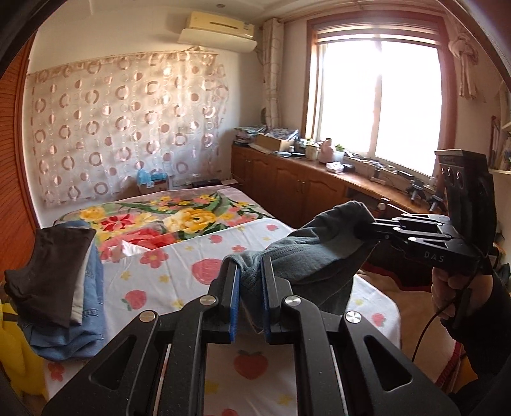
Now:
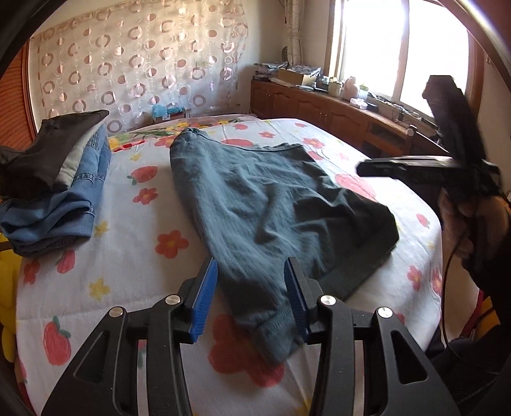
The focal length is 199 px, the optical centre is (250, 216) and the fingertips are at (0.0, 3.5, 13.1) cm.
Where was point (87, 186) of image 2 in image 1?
[95, 321]
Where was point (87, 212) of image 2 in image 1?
[98, 339]
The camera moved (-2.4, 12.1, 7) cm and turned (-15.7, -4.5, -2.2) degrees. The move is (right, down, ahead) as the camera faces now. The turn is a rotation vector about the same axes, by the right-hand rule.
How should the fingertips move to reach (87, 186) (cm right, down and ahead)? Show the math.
Same point in image 1: (95, 321)
Lens distortion: too large to triangulate
Depth ≈ 17.3 cm
Right of the camera ≈ -19.3 cm
Down from the camera ≈ -3.6 cm
Offset = (right, down, depth) - fingertips = (-19.3, -3.6, 17.3) - (0.0, 3.5, 13.1) = (-19.3, -7.1, 4.2) cm
If I closed now, would that point be between the fingertips? no
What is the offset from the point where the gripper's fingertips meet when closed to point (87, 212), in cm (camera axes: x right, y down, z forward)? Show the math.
Same point in image 1: (98, 339)
Lens distortion: too large to triangulate
Depth ≈ 17.4 cm
Right of the camera ≈ -19.2 cm
Down from the camera ≈ -0.5 cm
Offset = (right, down, depth) - fingertips = (-19.2, -0.5, 17.4) - (0.0, 3.5, 13.1) = (-19.2, -4.0, 4.3) cm
If I closed now, would that point be between the fingertips? no
